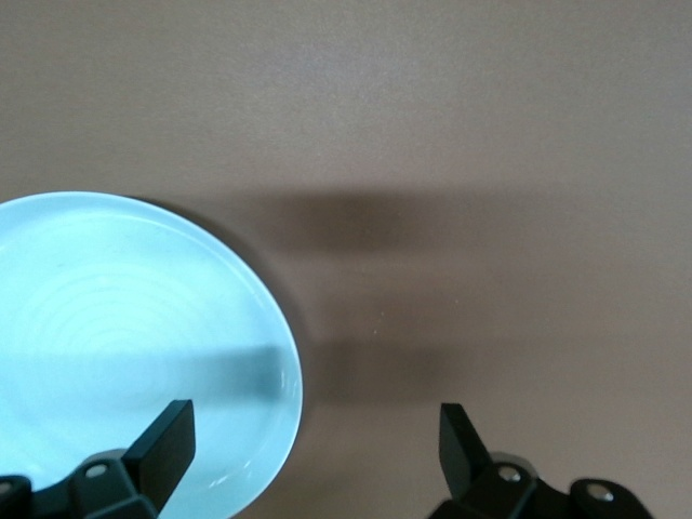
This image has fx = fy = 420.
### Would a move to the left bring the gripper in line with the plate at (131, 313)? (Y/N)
Y

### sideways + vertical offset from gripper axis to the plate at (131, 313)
Left: 97 mm, up: 29 mm

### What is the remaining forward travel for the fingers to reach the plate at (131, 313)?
Approx. 47 mm

